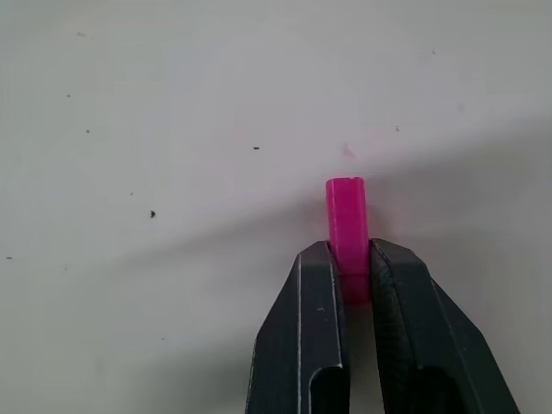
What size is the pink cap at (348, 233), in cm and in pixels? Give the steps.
Physical size ≈ 3.0 cm
Edge pixels: (344, 178), (354, 304)
Size in pixels = √((354 - 344)² + (304 - 178)²) = 126 px
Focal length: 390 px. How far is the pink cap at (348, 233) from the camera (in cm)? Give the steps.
Depth = focal length × physical size / size in pixels = 390 × 3.0 / 126 = 9.3 cm
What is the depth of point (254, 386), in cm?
6.0
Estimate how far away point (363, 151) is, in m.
0.115
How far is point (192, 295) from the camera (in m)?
0.106
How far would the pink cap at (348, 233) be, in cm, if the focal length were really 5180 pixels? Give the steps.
Depth = focal length × physical size / size in pixels = 5180 × 3.0 / 126 = 123.3 cm
